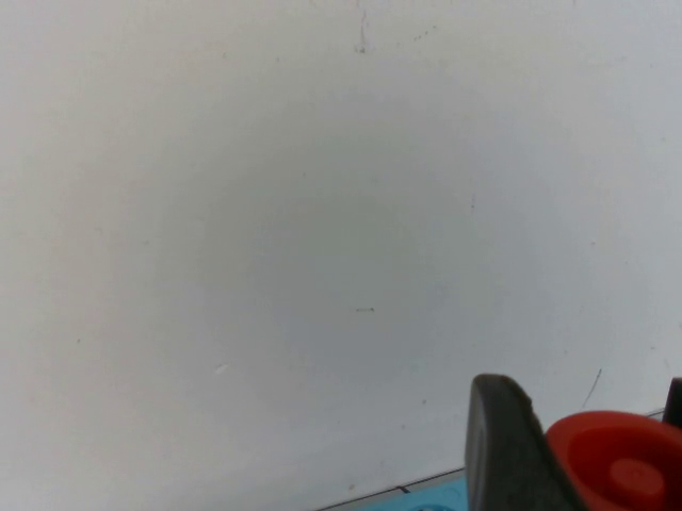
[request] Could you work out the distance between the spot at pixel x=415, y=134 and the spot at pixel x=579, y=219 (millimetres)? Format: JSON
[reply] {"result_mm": 109}
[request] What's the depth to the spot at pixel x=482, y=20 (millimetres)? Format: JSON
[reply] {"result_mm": 271}
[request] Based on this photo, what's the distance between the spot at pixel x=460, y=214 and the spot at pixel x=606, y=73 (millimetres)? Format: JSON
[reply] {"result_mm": 94}
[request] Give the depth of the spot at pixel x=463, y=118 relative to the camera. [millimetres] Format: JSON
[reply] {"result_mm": 285}
